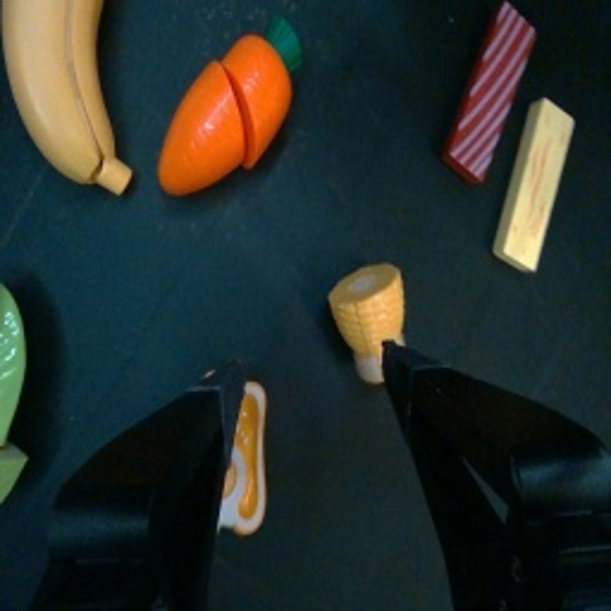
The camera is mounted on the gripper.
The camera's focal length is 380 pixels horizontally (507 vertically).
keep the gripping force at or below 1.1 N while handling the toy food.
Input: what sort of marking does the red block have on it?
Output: it has pale pinkish stripes running diagonally across it.
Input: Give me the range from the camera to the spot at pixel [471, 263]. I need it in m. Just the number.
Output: 0.235
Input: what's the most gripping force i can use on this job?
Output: you can use up to 1.1 N of gripping force.
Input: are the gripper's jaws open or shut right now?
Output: the gripper's jaws are open.
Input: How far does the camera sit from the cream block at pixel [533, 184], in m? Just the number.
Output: 0.231
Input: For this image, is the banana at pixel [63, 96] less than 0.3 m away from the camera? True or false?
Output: true
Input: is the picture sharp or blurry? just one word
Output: blurry
